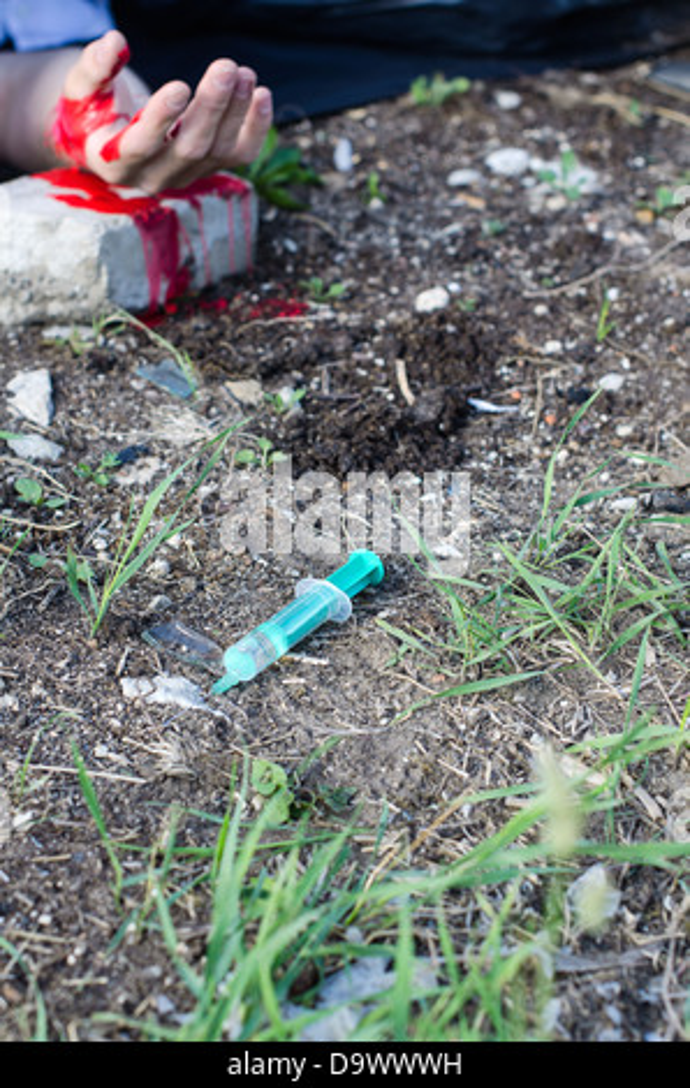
How far does the syringe lie from the point of view of this shot?
=> about 29.2 in
Okay, and how long is the small stone at pixel (x=165, y=690)?
=> about 1.5 in
How much distance separates the camera from the small stone at pixel (x=165, y=690)?
=> about 28.5 in
